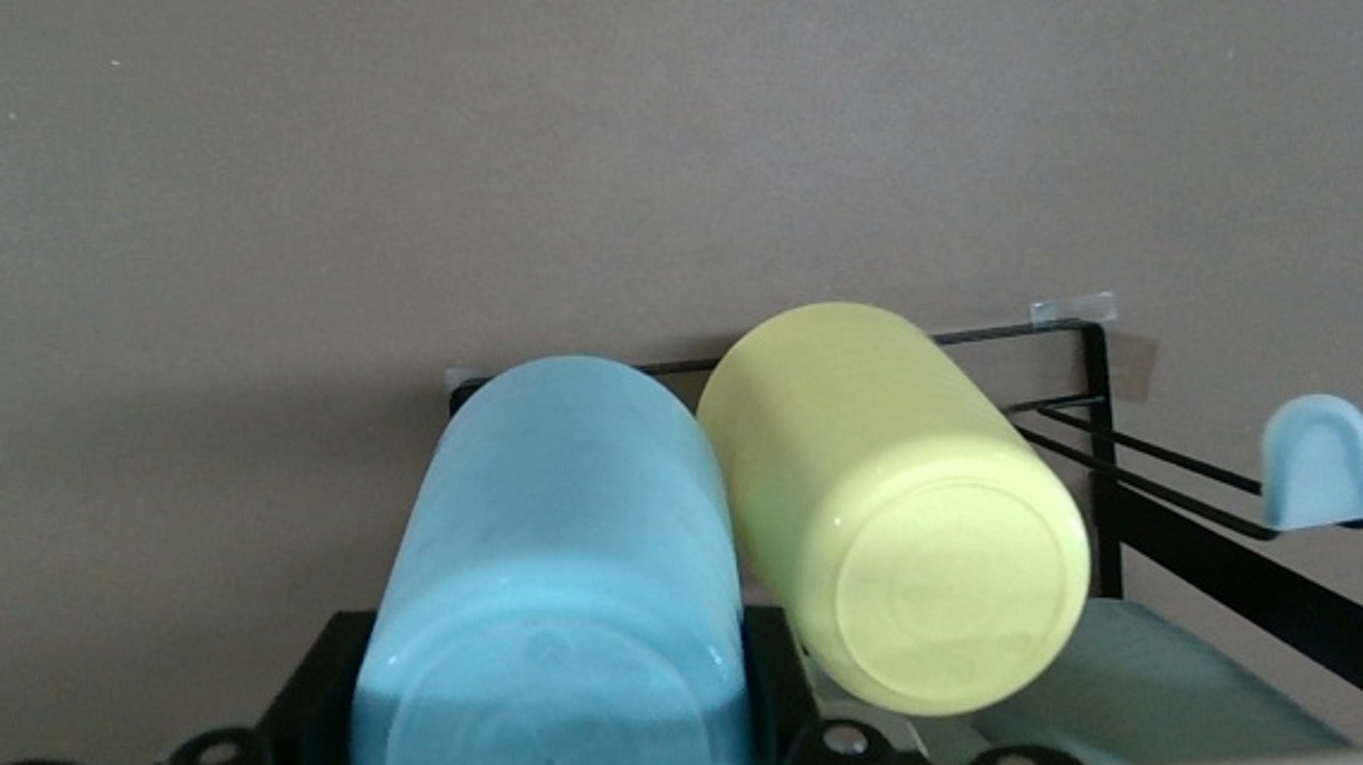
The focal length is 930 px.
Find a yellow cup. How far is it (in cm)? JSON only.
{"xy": [900, 505], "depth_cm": 17.0}
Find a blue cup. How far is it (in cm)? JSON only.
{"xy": [553, 634], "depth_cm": 12.2}
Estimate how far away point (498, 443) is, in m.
0.165
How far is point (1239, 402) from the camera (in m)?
0.340
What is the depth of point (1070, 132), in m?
0.331
